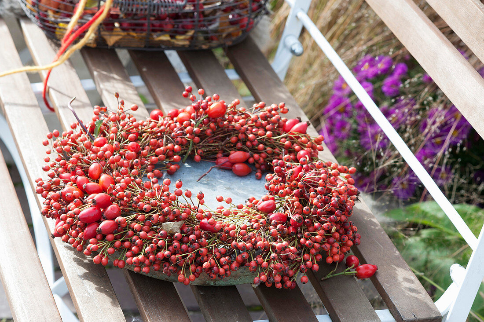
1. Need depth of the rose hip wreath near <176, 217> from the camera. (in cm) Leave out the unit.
57.6
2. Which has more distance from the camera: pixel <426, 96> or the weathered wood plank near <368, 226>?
pixel <426, 96>
